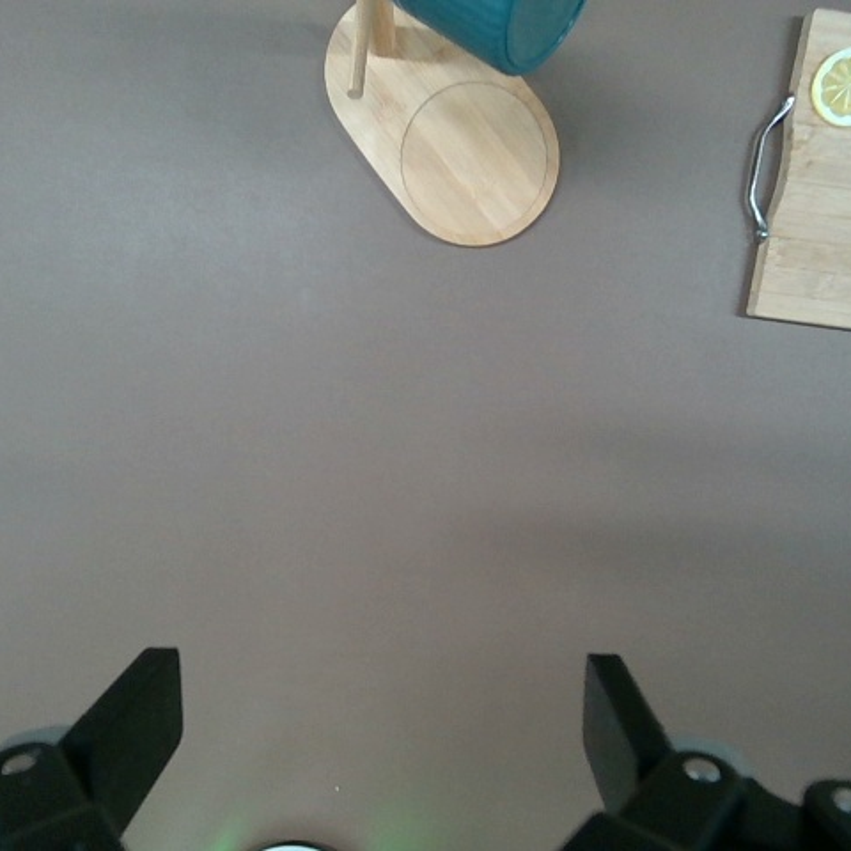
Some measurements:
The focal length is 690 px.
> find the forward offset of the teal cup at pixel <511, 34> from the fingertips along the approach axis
I'd say 17.2 centimetres.
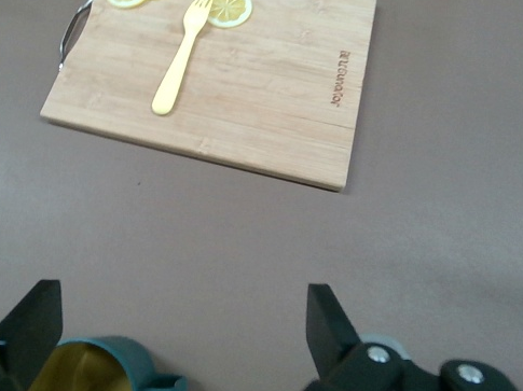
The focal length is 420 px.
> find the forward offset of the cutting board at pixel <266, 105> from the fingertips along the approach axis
I'd say 28.5 centimetres.
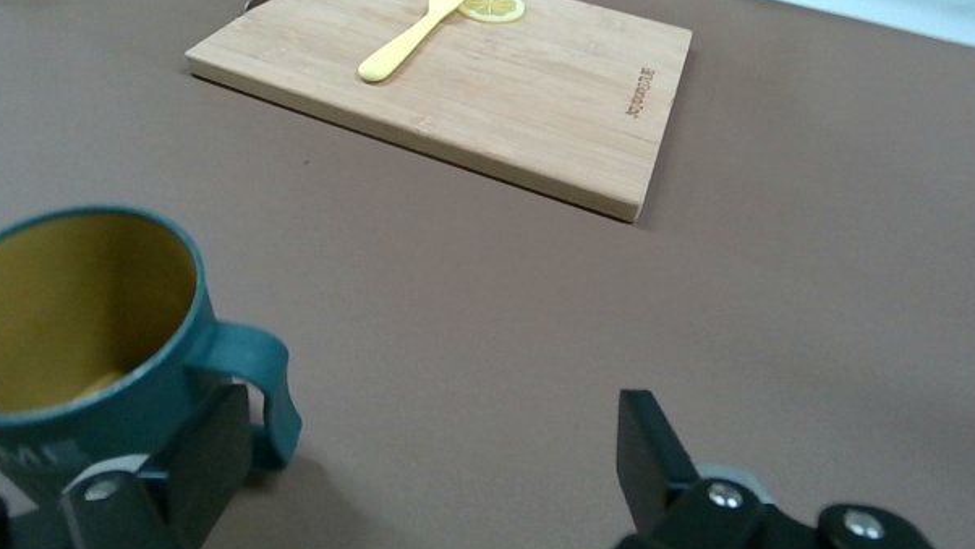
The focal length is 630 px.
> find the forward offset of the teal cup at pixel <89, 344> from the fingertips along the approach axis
I'd say 8.6 centimetres.
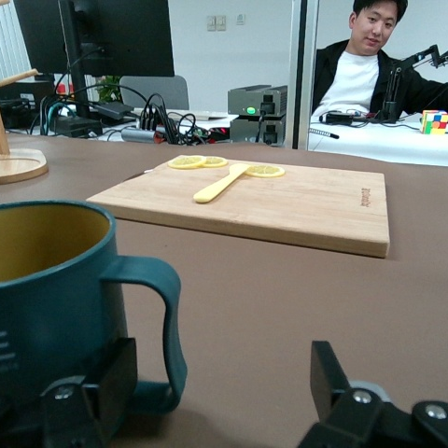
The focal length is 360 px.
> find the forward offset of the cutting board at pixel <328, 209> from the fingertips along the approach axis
I'd say 23.4 centimetres.
